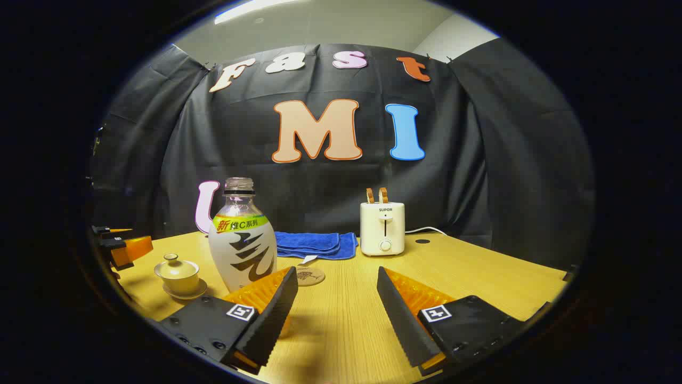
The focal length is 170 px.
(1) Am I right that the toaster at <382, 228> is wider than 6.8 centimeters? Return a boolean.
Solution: true
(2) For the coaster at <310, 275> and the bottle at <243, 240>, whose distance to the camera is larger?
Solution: The coaster lies farther out.
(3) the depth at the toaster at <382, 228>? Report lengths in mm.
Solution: The toaster at <382, 228> sits about 414 millimeters away.
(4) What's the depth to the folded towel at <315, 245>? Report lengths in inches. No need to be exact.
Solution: Looks like 19 inches.
